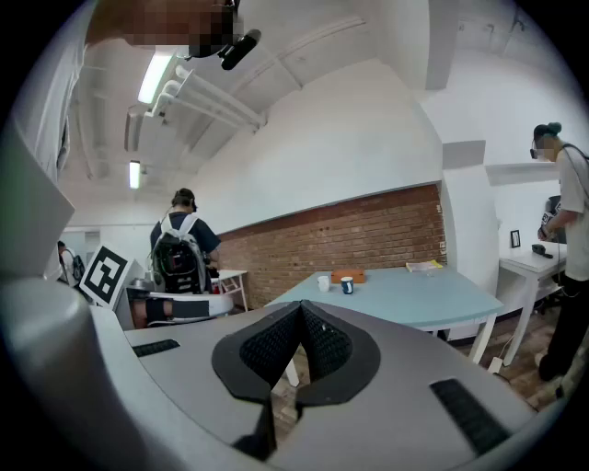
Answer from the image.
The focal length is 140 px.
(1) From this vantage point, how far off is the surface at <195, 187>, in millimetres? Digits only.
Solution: 2878
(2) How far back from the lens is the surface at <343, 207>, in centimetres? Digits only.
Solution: 128.7
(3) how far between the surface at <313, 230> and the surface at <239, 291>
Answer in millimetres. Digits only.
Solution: 1701
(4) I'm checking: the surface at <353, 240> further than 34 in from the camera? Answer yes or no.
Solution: Yes.
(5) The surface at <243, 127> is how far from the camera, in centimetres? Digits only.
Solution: 160.0
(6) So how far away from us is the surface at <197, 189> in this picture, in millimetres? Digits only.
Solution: 2811
